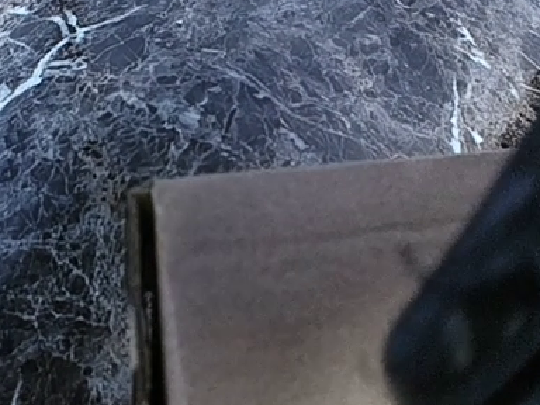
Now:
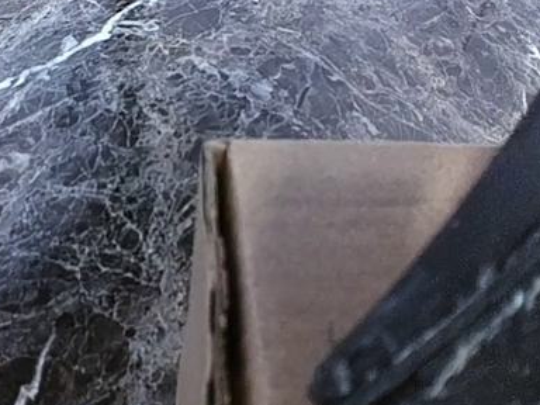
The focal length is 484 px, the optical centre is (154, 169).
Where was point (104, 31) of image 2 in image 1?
[35, 75]
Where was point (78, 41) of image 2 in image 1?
[11, 89]
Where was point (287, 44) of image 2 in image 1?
[212, 65]
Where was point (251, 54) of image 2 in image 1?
[177, 81]
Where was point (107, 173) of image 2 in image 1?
[50, 223]
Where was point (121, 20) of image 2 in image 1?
[50, 61]
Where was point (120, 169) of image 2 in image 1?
[61, 217]
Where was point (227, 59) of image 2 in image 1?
[154, 90]
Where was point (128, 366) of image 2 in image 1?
[89, 401]
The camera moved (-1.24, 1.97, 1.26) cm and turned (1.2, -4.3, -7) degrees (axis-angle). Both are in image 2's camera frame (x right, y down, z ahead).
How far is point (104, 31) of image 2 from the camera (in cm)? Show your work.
Same point in image 1: (35, 75)
Lens distortion: small
Without the rotation = (35, 75) rotated by (-1.2, 4.3, 7) degrees = (85, 75)
Disparity in y = 75 - 31 = 44 px
Pixels from centre = 75 - 169 = -94 px
Depth = (focal length × move down - pixels from centre × move ahead) / disparity = (484 × 1.97 - (-94) × 1.26) / 44 = (953.48 - (-118.44)) / 44 = 1071.92 / 44 = 24.4 cm
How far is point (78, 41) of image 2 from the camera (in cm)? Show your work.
Same point in image 1: (11, 89)
Lens distortion: too large to triangulate
Depth by eye ≈ 23.2 cm
